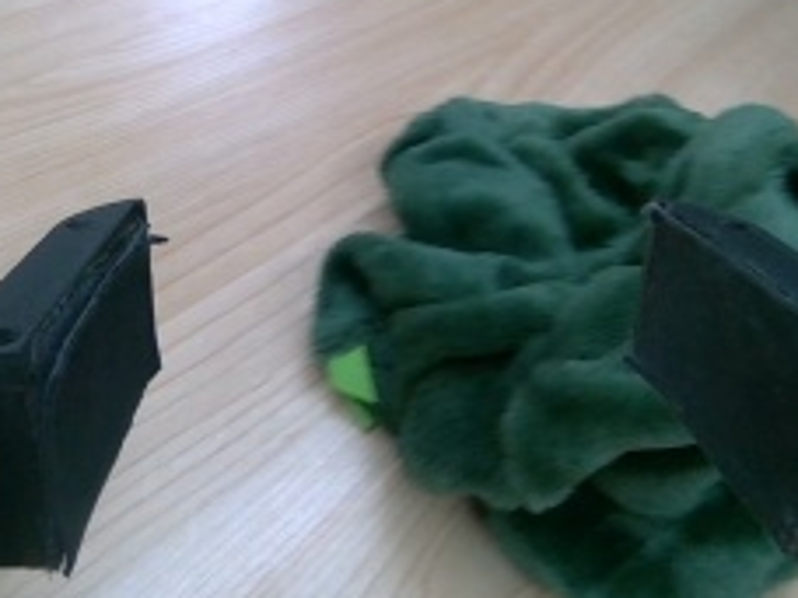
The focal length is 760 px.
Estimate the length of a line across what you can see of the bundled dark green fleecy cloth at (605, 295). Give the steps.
Real span ≈ 13.6 cm
Edge pixels: (507, 549), (679, 109)
Span in the image = √((679 - 507)² + (549 - 109)²) = 472 px
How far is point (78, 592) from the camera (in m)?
0.185
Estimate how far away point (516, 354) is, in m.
0.184
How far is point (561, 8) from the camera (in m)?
0.361
